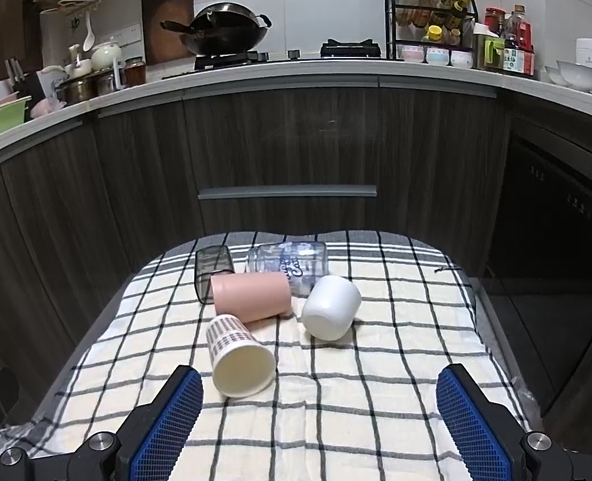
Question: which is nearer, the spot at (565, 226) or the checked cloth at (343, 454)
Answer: The checked cloth.

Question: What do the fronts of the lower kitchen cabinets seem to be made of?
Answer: They seem to be made of dark wood or a wood-look laminate.

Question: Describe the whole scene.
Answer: Several cups and clear containers lie on their sides on a covered surface in a kitchen, with two gripper fingers reaching in from the bottom of the view. Behind them, a curved counter holds cookware, a stove and assorted bottles and bowls.

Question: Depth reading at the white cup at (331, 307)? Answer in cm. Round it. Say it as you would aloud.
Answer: Forty-two centimetres.

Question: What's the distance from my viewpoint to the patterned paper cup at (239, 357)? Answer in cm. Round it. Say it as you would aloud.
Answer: Thirty-five centimetres.

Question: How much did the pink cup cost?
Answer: Can't tell from the photo.

